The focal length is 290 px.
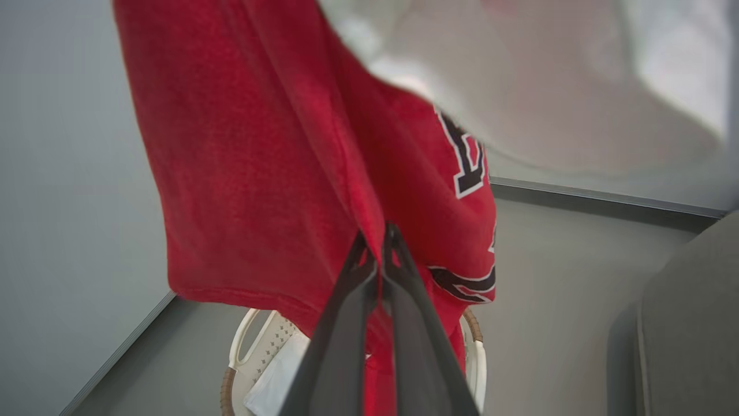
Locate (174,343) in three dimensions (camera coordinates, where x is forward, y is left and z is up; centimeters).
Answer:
(55.3, 39.0, -27.3)

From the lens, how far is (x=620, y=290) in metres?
0.470

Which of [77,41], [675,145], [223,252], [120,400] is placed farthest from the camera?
[120,400]

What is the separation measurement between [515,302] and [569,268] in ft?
0.419

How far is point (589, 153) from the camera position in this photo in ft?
1.589

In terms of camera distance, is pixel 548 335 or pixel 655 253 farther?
pixel 655 253

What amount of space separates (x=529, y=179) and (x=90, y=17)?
2.511 feet

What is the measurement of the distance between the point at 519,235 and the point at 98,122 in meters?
0.757

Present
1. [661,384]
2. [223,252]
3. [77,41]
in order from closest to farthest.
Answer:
[223,252] < [661,384] < [77,41]

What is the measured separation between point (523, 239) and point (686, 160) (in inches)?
11.03

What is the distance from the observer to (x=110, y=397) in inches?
19.32

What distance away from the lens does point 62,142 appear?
0.364 metres

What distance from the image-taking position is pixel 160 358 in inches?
20.96

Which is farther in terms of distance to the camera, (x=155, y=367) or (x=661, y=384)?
(x=155, y=367)

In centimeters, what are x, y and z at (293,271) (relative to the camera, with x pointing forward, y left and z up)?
(13.9, 3.7, -3.2)

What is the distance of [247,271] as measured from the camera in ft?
0.475

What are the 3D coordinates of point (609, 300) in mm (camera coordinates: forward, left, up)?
(462, -404, -157)

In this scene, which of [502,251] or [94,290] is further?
[502,251]

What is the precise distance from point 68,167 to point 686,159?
0.927 metres

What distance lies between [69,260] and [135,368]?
266 millimetres

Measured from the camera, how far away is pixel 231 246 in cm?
13.8

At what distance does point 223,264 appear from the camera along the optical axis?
0.471 feet

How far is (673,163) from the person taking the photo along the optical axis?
0.437 m
